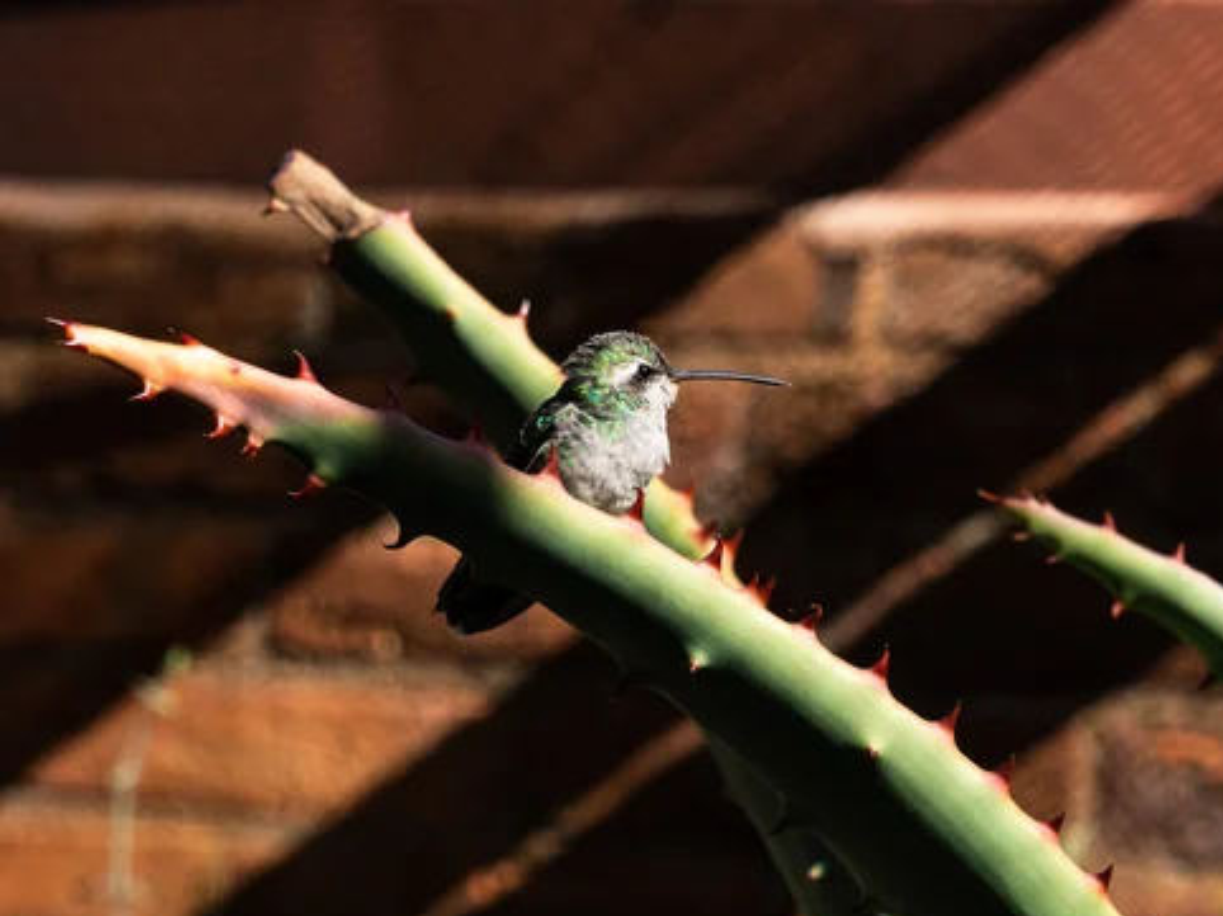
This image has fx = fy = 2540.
the hummingbird depth estimate: 0.498 m.
range the surface at (1046, 615) to the hummingbird at (587, 450): 0.238 m.
3D distance between the surface at (1188, 343) and the surface at (425, 696): 0.237 m.
